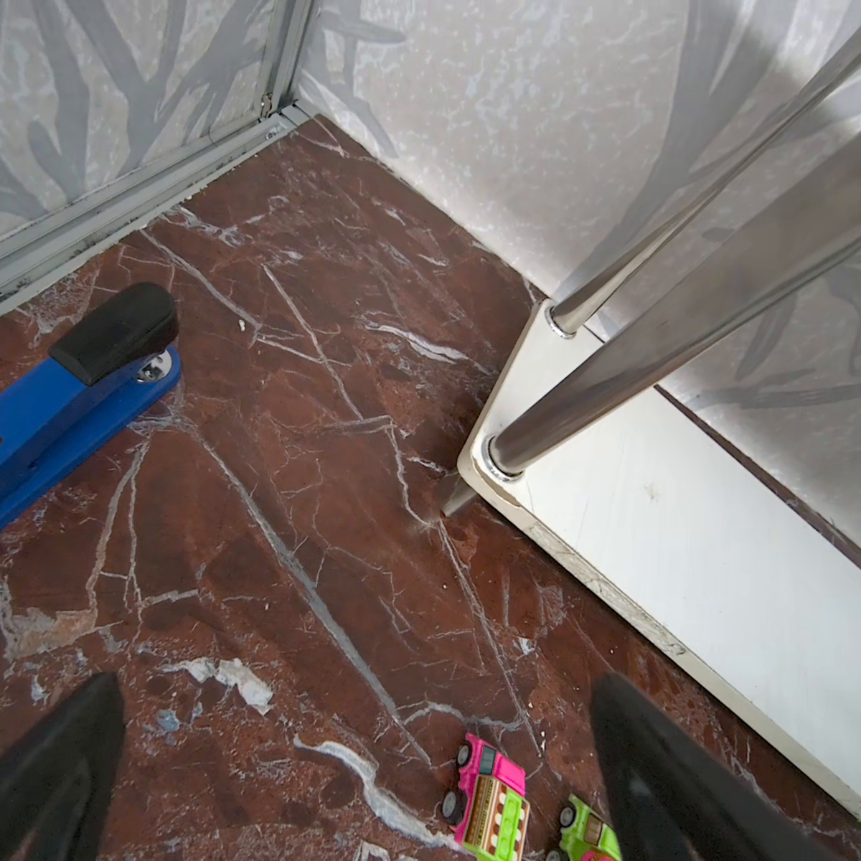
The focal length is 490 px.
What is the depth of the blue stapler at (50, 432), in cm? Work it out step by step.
Physical size ≈ 5.0 cm
Opposite edges: (11, 385), (77, 464)
Apparent size = √((77 - 11)² + (464 - 385)²) = 103 px
Distance = focal length × physical size / apparent size = 490 × 5.0 / 103 = 23.8 cm
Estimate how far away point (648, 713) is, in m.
0.079
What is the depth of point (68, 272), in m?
0.308
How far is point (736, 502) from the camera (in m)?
0.385
